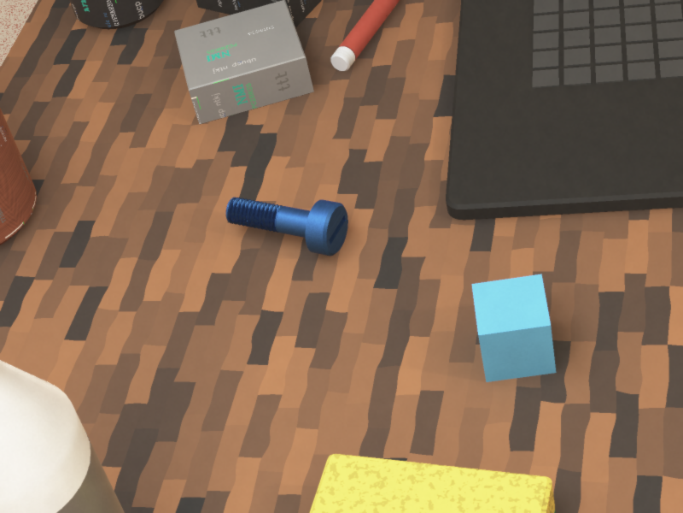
**How far is the box at column 243, row 61 from where the picture was taken (centimeters)? Round it. Tell me briefly.**
The box at column 243, row 61 sits about 91 cm away.

**Which would the camera see as farther away: the cube at column 514, row 327 or the bolt at column 295, row 221? Tell me briefly.**
The bolt is the more distant one.

**Given point column 647, row 37 and point column 157, row 418, return the one closer to the camera. Tell me briefly.**
Point column 157, row 418 is nearer.

